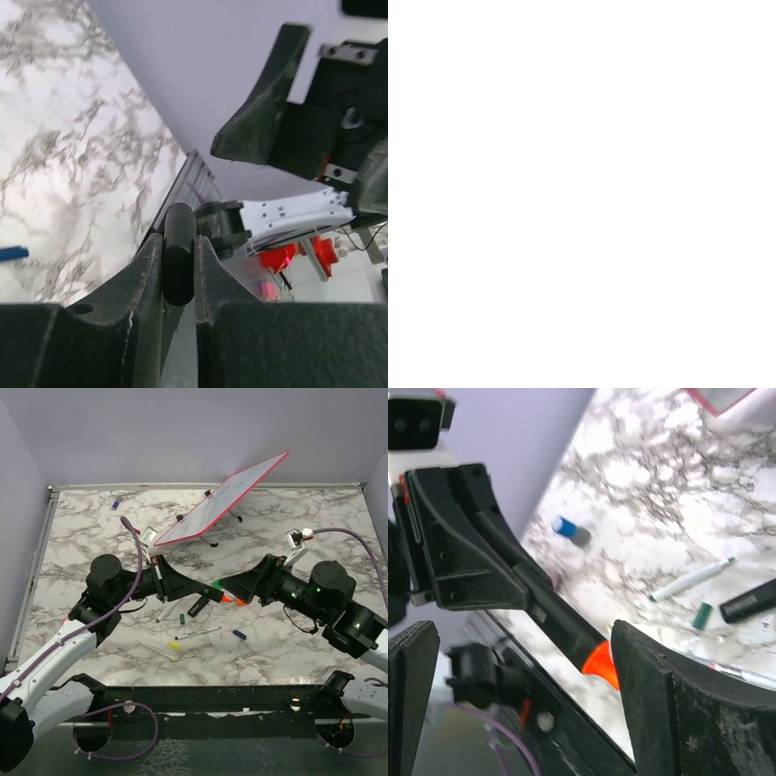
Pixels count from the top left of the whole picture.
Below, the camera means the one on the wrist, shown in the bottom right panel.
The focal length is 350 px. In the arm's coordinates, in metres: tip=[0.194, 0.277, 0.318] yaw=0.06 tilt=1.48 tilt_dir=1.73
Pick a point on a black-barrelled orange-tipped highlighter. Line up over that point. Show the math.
Black-barrelled orange-tipped highlighter: pixel (559, 622)
Where the gripper would land: (604, 657)
Offset right in the picture ≈ -0.019 m
Offset up in the picture ≈ 0.022 m
Picture right, in the arm's axes = (cos(yaw), sin(yaw)) = (cos(0.06), sin(0.06)) = (0.998, 0.060)
Picture up, in the arm's axes = (-sin(yaw), cos(yaw)) = (-0.060, 0.998)
Move = offset right × picture right + offset up × picture up = -0.019 × (0.998, 0.060) + 0.022 × (-0.060, 0.998) = (-0.020, 0.021) m
New position = tip + move = (0.194, 0.277) + (-0.020, 0.021) = (0.174, 0.298) m
Distance to move = √((-0.020)² + 0.021²) = 0.029 m
Already lined up (within 0.02 m)? 0.029 ≥ 0.02, so no
